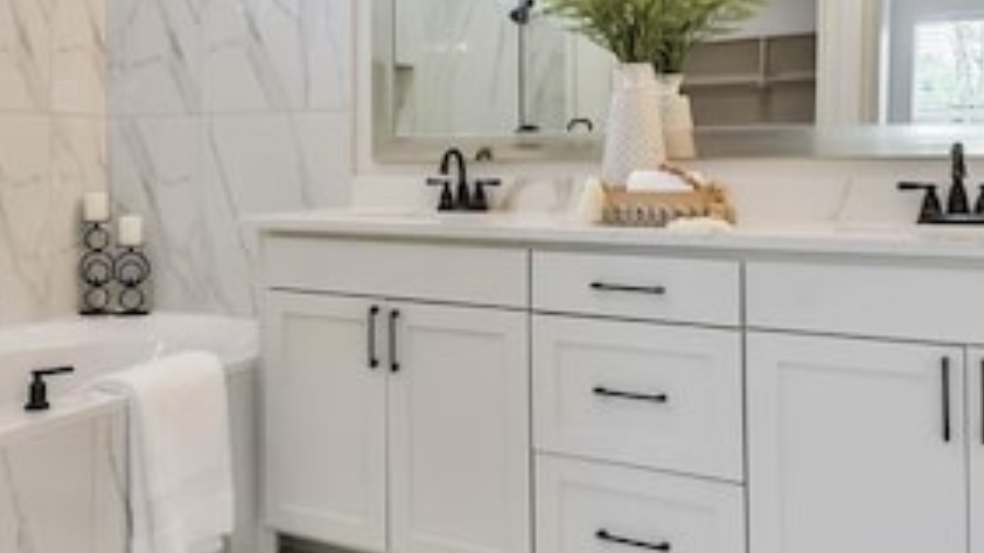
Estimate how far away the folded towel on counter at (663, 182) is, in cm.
224.2
